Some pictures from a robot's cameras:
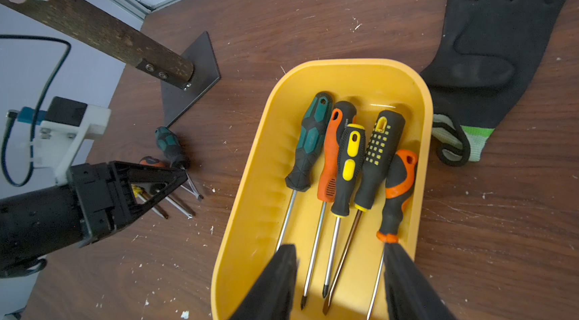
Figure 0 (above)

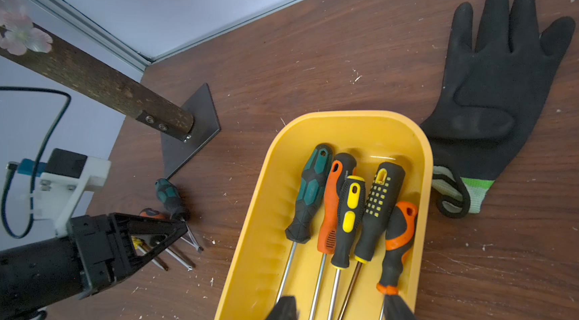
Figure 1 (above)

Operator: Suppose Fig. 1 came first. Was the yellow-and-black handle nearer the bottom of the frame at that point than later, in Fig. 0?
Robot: Yes
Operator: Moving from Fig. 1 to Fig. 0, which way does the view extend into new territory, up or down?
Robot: Down
